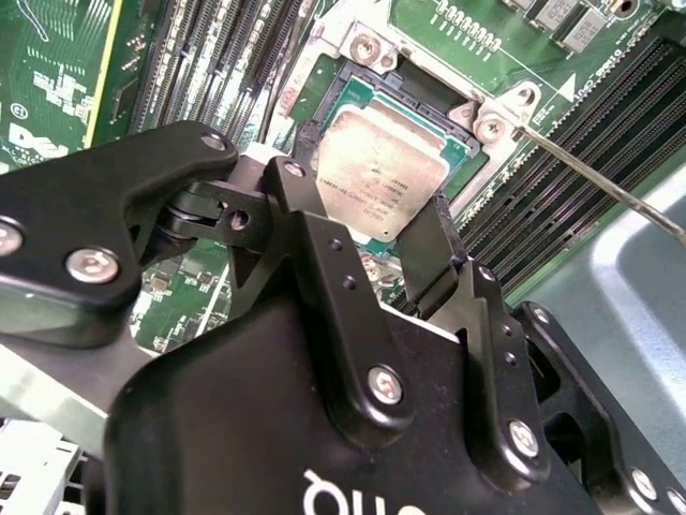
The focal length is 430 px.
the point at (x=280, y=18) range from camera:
11.8 cm.
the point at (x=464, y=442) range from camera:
7.4 cm.
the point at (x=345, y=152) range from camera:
13.5 cm.
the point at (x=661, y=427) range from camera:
12.0 cm.
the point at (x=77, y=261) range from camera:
6.2 cm.
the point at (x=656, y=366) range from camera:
12.8 cm.
